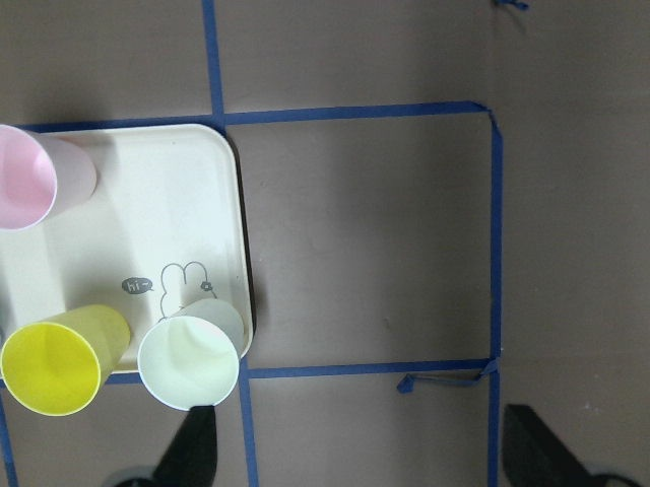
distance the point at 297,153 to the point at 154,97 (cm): 13
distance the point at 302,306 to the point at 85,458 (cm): 27
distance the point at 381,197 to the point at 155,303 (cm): 23
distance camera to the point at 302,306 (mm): 436
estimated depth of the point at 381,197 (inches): 16
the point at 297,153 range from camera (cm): 41
